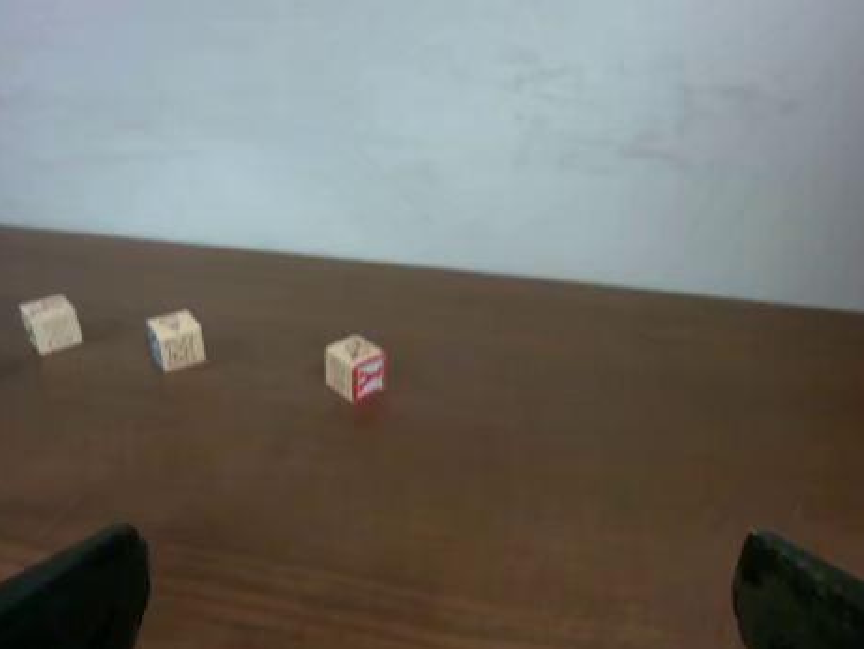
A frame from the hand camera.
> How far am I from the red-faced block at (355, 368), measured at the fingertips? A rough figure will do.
0.32 m
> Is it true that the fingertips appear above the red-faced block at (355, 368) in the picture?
no
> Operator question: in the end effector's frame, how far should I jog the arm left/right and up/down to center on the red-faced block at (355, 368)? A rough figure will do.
left by 0.06 m; down by 0.12 m
